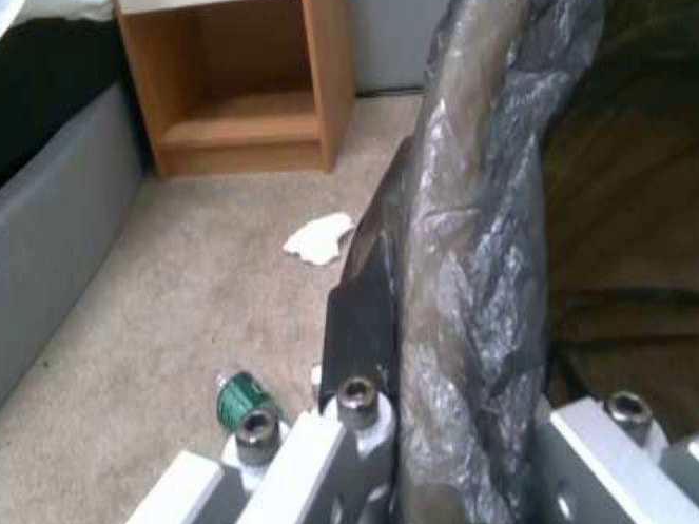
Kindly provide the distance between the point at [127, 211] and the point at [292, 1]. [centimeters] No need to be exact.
Roughly 55 centimetres.

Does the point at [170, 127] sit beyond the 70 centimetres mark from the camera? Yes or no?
Yes

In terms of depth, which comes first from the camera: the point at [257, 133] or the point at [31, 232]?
The point at [31, 232].

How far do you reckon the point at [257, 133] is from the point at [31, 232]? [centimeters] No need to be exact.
Straight line: 47 centimetres.

